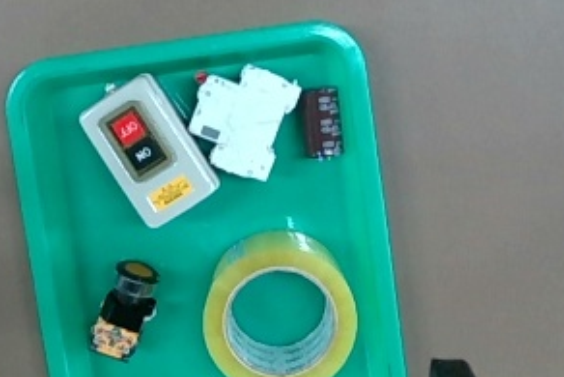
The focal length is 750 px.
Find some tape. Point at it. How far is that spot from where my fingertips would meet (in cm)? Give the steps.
Where the fingertips would meet: pixel (212, 376), depth ≈ 16.4 cm
Tape: pixel (267, 370), depth ≈ 54.3 cm
Forward = object depth − fingertip depth = 54.3 − 16.4 = 37.9 cm
Right of the fingertips ≈ 1.6 cm
Down from the fingertips ≈ 13.9 cm
Total distance = √(forward² + right² + down²) = √(37.9² + 1.6² + 13.9²) = 40.4 cm
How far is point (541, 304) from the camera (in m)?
0.59
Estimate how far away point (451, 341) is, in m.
0.59
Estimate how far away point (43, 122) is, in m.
0.56
